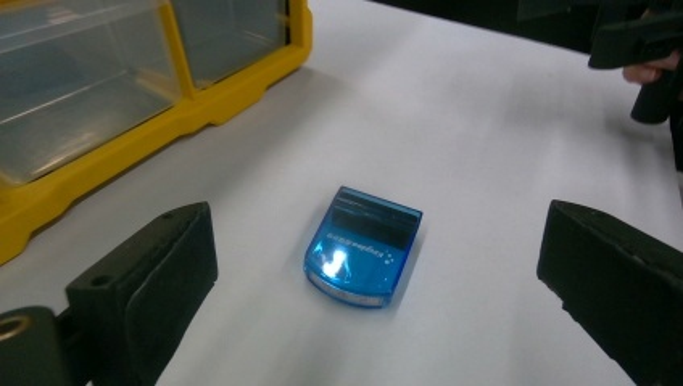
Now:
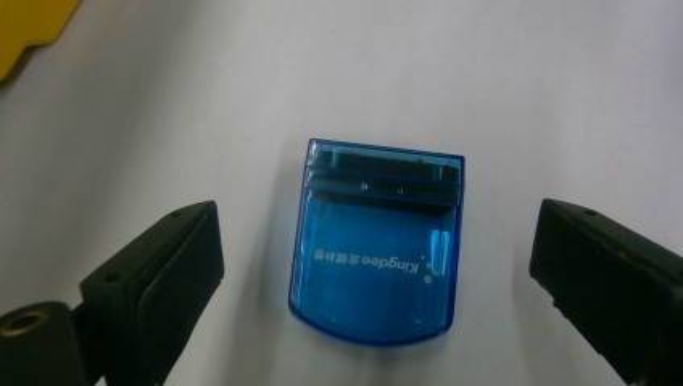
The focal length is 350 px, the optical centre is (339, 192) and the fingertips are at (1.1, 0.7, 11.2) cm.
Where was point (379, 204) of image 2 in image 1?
[369, 224]
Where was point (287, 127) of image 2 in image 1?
[329, 188]
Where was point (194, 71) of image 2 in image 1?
[287, 152]
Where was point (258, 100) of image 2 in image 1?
[317, 172]
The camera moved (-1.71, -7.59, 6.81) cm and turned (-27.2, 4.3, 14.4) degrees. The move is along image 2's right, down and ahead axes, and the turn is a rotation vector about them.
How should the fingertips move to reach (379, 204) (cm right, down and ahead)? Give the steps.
Match in image 1: (369, 224)
Lens distortion: small
Without the rotation = (369, 224) rotated by (27.2, -4.3, -14.4) degrees = (329, 47)
Disparity in y = 47 - 204 = -157 px
Pixels from centre = 47 - 192 = -145 px
Depth = (focal length * move down - pixels from centre * move ahead) / disparity = (350 * (-7.59) - (-145) * 6.81) / (-157) = (-2656.5 - (-987.45)) / (-157) = -1669.05 / (-157) = 10.6 cm
Right of the camera = (x - centre x) * depth / focal length = (379 - 339) * 10.6 / 350 = 1.2 cm
Down from the camera = (y - centre y) * depth / focal length = (204 - 192) * 10.6 / 350 = 0.4 cm
Offset = (right, down, depth) - fingertips = (1.2, 0.4, 10.6) - (1.1, 0.7, 11.2) = (0.1, -0.3, -0.6) cm
If I closed now, would that point be between the fingertips? yes
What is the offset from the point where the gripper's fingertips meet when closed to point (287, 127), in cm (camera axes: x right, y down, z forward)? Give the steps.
Match in image 1: (329, 188)
Lens distortion: small
Without the rotation = (329, 188) rotated by (27.2, -4.3, -14.4) degrees = (276, 15)
Disparity in y = 15 - 127 = -112 px
Pixels from centre = 15 - 192 = -177 px
Depth = (focal length * move down - pixels from centre * move ahead) / disparity = (350 * (-7.59) - (-177) * 6.81) / (-112) = (-2656.5 - (-1205.37)) / (-112) = -1451.13 / (-112) = 13.0 cm
Right of the camera = (x - centre x) * depth / focal length = (287 - 339) * 13.0 / 350 = -1.9 cm
Down from the camera = (y - centre y) * depth / focal length = (127 - 192) * 13.0 / 350 = -2.4 cm
Offset = (right, down, depth) - fingertips = (-1.9, -2.4, 13.0) - (1.1, 0.7, 11.2) = (-3.0, -3.1, 1.8) cm
If I closed now, would that point be between the fingertips? no
